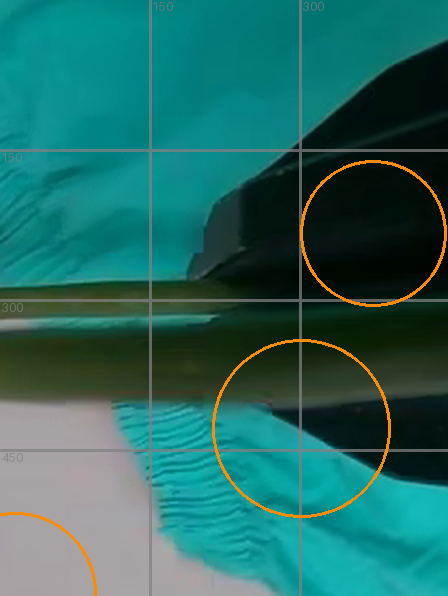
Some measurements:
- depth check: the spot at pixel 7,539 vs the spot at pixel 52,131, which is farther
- The spot at pixel 7,539.
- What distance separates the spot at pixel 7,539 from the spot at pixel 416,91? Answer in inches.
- 9.5 inches.
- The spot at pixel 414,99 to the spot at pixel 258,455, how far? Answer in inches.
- 5.9 inches.
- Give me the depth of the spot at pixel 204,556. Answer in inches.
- 8.9 inches.
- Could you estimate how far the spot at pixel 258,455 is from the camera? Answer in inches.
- 8.2 inches.
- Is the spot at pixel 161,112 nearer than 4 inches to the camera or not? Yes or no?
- No.
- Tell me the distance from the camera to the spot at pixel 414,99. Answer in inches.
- 2.7 inches.
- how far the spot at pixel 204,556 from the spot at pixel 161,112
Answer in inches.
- 4.8 inches.
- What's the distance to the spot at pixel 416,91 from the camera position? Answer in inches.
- 2.7 inches.
